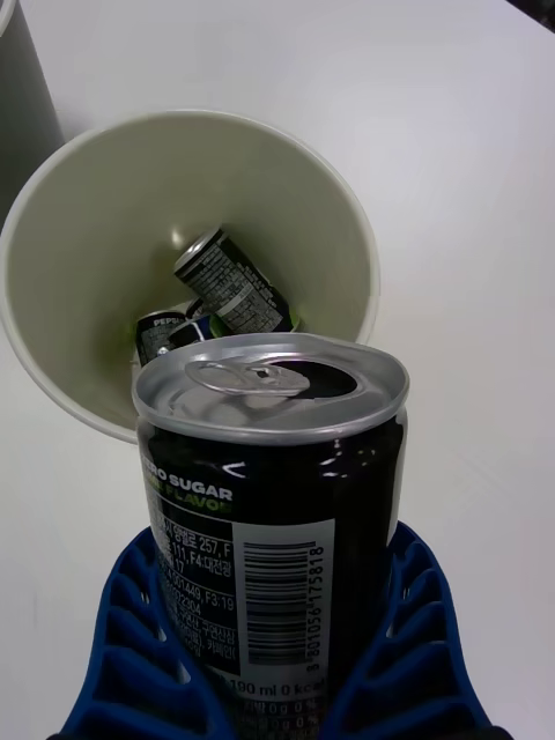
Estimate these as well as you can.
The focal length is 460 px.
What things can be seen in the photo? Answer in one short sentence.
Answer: A gripper holding a drink can, a round bin with more cans inside, and part of another grey object at the edge.
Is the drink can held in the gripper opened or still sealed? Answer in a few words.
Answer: It is opened.
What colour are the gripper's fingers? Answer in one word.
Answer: Blue
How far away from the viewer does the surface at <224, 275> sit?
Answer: 355 mm
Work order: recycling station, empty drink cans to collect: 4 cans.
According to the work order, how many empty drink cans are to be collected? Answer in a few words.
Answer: 4 cans
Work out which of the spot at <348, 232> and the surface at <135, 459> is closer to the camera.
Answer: The spot at <348, 232>
